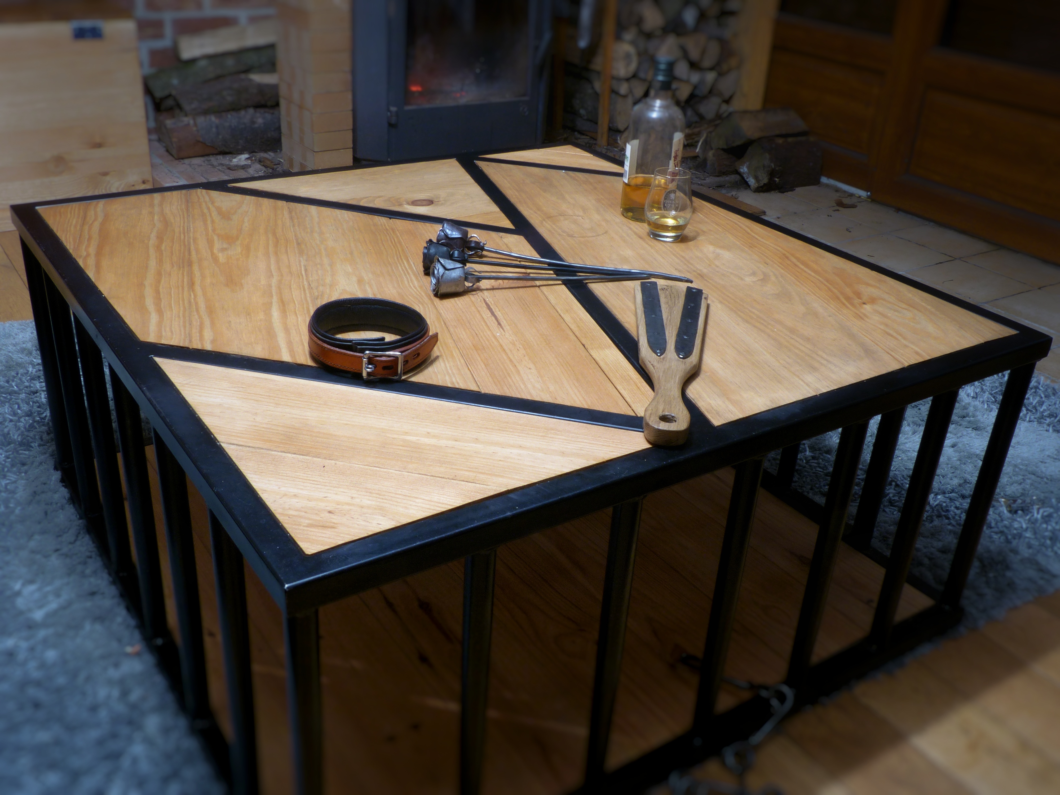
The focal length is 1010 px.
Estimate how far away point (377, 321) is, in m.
1.068
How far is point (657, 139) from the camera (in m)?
1.489
